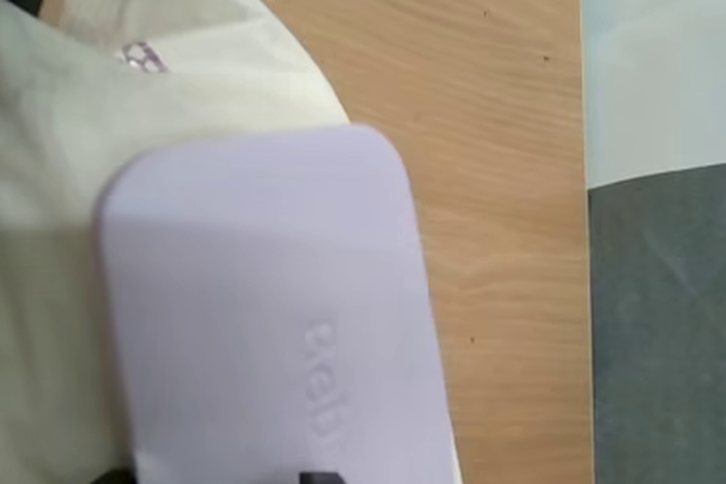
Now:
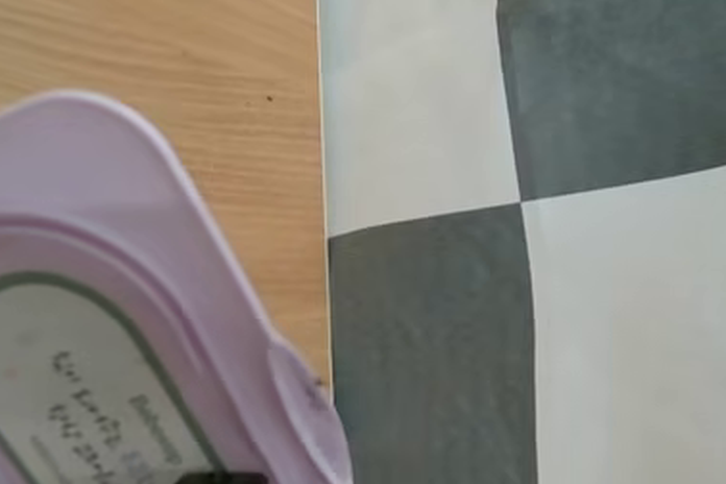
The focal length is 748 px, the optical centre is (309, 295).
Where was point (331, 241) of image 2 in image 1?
[591, 191]
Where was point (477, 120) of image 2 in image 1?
out of view
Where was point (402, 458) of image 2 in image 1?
[665, 390]
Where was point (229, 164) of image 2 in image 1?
[516, 114]
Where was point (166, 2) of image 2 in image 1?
out of view
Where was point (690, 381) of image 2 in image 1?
out of view
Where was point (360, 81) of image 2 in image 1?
[627, 44]
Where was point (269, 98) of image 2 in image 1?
[544, 58]
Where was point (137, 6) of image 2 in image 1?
out of view
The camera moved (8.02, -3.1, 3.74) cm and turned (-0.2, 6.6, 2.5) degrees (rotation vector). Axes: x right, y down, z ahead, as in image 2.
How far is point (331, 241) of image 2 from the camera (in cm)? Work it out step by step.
In image 1: (591, 191)
Lens distortion: small
Without the rotation = (591, 191) rotated by (0.2, -6.6, -2.5) degrees = (492, 182)
Disparity in x = 492 - 331 = 161 px
Pixels from centre = 492 - 309 = 183 px
Depth = (focal length × move right - pixels from centre × move ahead) / disparity = (748 × 8.02 - 183 × 3.74) / 161 = (5998.96 - 684.42) / 161 = 5314.54 / 161 = 33.0 cm
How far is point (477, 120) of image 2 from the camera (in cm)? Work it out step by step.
In image 1: out of view, so can't triangulate
Estimated depth ≈ 28.2 cm
